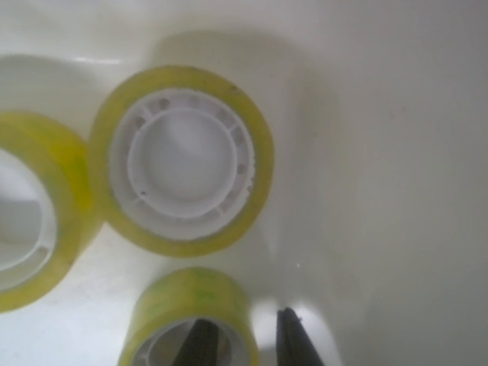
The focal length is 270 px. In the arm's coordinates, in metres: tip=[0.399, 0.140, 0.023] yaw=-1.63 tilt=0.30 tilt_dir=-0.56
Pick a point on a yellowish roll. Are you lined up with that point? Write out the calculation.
Yellowish roll: pixel (188, 306)
Spot straight below the gripper: (247, 322)
Error right in the image ≈ -0.019 m
Error up in the image ≈ 0.016 m
Image right, in the arm's axes = (cos(yaw), sin(yaw)) = (cos(-1.63), sin(-1.63)) = (-0.059, -0.998)
Image up, in the arm's axes = (-sin(yaw), cos(yaw)) = (0.998, -0.059)
Move = error right · image right + error up · image up = -0.019 · (-0.059, -0.998) + 0.016 · (0.998, -0.059) = (0.017, 0.018) m
Target = tip + move = (0.399, 0.140) + (0.017, 0.018) = (0.416, 0.158) m
Distance to move = √(0.017² + 0.018²) = 0.025 m
Lined up (within 0.02 m)? 0.025 ≥ 0.02, so no
